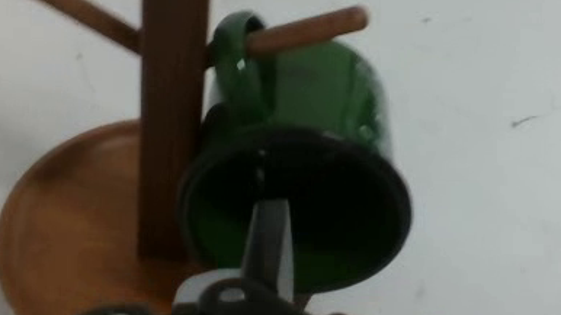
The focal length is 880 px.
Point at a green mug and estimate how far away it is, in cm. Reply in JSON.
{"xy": [294, 129], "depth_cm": 30.7}
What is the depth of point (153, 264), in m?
0.393
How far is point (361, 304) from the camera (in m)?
0.416
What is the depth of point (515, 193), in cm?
48.5
